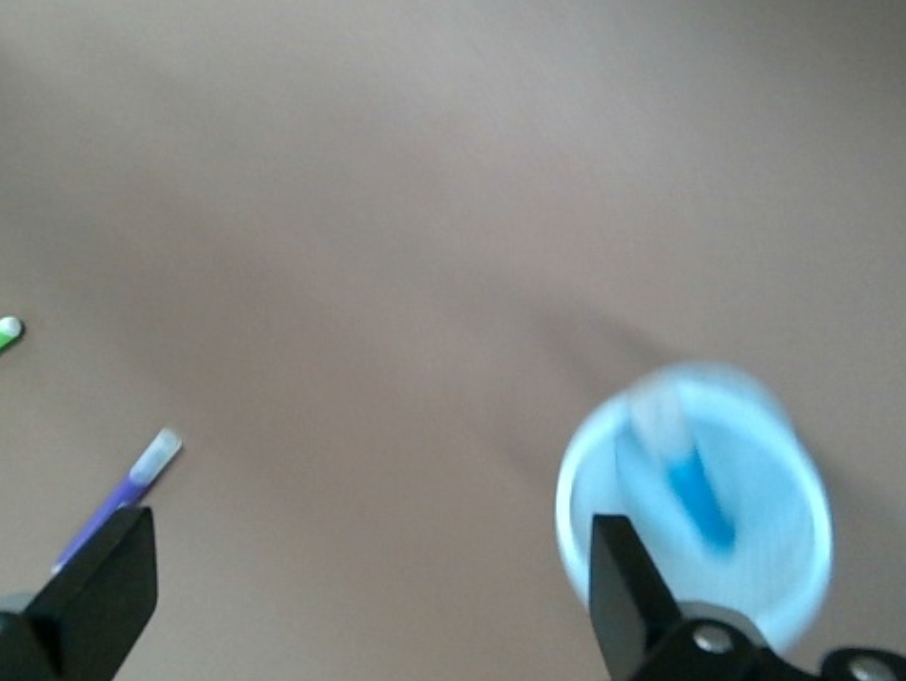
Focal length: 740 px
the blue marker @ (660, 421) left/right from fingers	Right 3.6in.
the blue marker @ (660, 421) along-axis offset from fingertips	3.6in.
